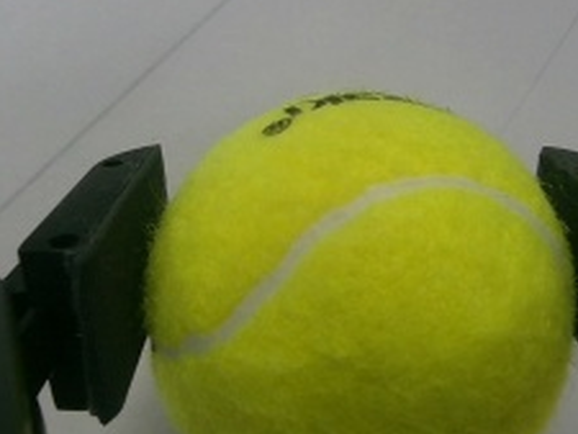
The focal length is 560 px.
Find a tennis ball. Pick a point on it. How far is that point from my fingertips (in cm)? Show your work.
Where the fingertips would meet: at (337, 209), depth ≈ 10.8 cm
Tennis ball: at (360, 278), depth ≈ 6.9 cm
Ahead = object depth - fingertip depth = 6.9 - 10.8 = -3.9 cm
Right of the fingertips ≈ 0.1 cm
Down from the fingertips ≈ 1.0 cm
Straight-line distance = sqrt(ahead^2 + right^2 + down^2) = sqrt((-3.9)^2 + 0.1^2 + 1.0^2) = 4.0 cm
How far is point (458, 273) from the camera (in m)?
0.07
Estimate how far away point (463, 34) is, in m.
0.18
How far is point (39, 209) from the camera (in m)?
0.14
